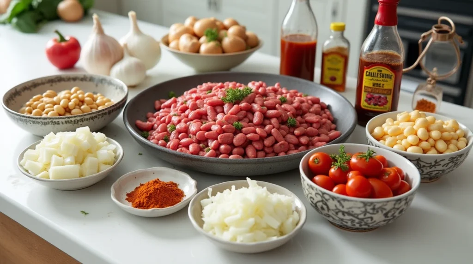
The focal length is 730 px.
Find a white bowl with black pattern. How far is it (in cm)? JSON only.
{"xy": [355, 206], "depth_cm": 91.1}
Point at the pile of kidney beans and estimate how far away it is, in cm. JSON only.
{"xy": [253, 118], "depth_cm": 112.1}
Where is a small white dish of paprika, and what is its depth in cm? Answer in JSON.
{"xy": [153, 191], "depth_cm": 101.4}
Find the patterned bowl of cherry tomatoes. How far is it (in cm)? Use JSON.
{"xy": [358, 185], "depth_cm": 91.6}
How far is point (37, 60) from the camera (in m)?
1.638
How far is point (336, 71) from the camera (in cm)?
140.3
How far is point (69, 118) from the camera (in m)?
1.167
